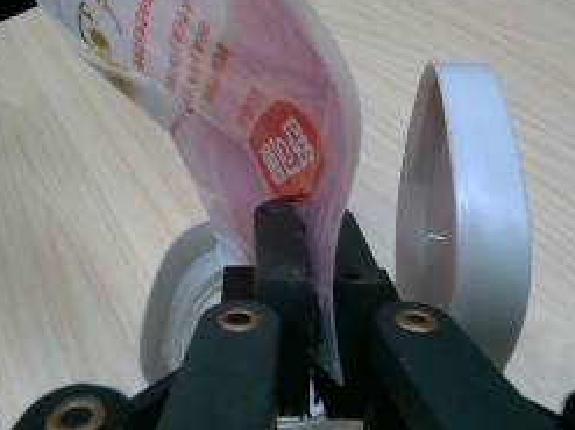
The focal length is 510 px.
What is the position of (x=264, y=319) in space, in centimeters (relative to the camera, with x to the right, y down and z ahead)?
(-0.3, 1.5, 7.2)

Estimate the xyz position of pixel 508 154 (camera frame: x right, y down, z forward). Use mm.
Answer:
(39, -11, 92)

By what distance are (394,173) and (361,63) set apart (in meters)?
0.118

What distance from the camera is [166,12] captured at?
0.428ft

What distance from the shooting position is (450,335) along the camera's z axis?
0.244ft

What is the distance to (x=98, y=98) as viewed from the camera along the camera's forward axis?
41.5 centimetres

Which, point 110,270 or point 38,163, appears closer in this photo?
point 110,270

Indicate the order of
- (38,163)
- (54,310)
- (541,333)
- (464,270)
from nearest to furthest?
(464,270)
(541,333)
(54,310)
(38,163)

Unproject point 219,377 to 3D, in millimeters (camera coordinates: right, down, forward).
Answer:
(-8, 19, 60)

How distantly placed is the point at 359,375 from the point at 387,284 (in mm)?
16

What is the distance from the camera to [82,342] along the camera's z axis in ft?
0.912

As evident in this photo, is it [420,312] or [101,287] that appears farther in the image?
[101,287]

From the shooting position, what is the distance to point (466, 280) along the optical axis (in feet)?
0.283

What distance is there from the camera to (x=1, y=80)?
0.453 metres

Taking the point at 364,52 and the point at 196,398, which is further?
the point at 364,52

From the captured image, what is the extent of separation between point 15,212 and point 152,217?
0.105 m

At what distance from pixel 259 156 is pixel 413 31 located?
33.4 centimetres

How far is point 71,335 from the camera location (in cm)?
28.2

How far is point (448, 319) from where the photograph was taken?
0.241ft

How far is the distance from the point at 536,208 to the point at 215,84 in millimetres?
235

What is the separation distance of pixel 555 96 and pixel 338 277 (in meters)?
0.331

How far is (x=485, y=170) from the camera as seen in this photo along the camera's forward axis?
0.090 meters

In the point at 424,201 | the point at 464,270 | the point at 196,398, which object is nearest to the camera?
the point at 196,398
